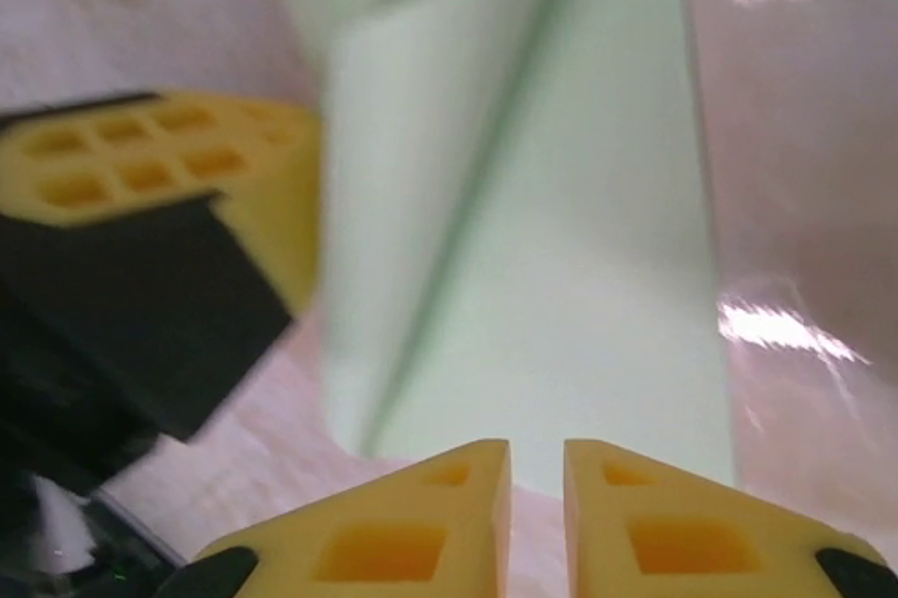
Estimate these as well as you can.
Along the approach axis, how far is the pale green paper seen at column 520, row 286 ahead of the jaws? around 46 mm
